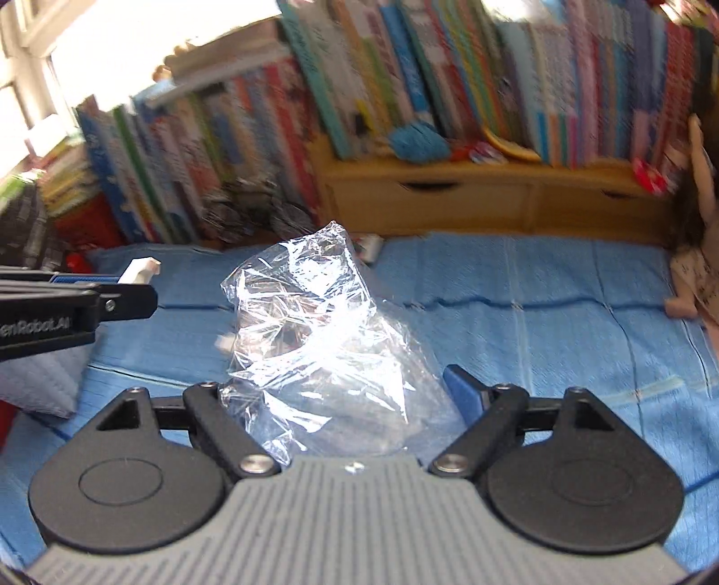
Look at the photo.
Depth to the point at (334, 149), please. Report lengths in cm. 38.4
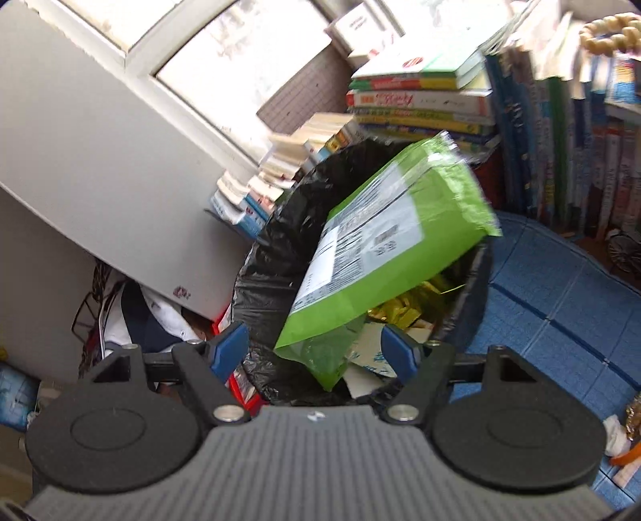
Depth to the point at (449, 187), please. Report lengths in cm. 20.7
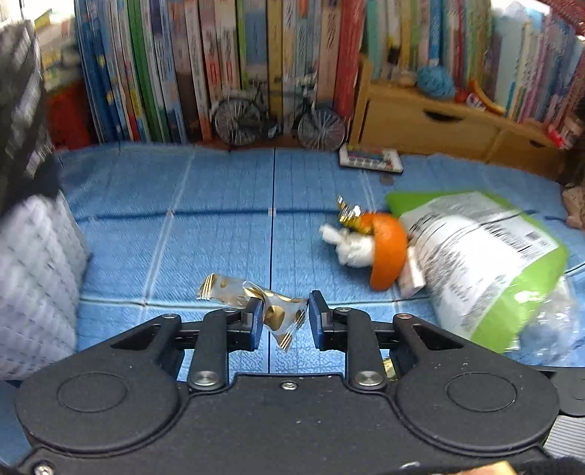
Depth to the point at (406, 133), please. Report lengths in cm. 34.5
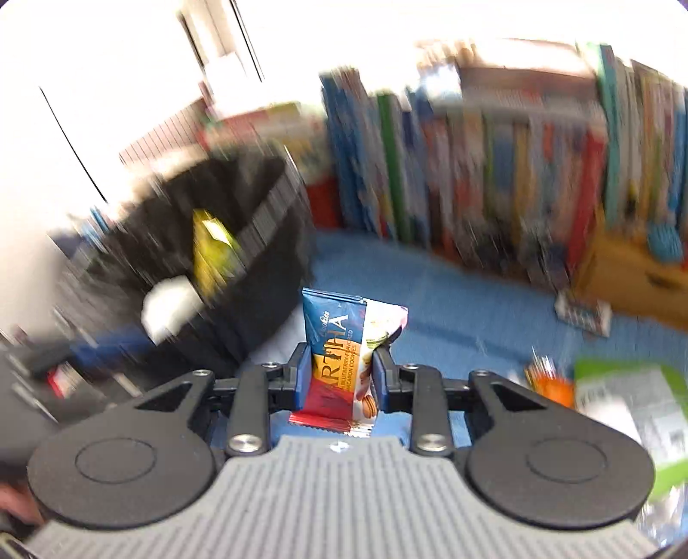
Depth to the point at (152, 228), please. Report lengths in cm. 35.8
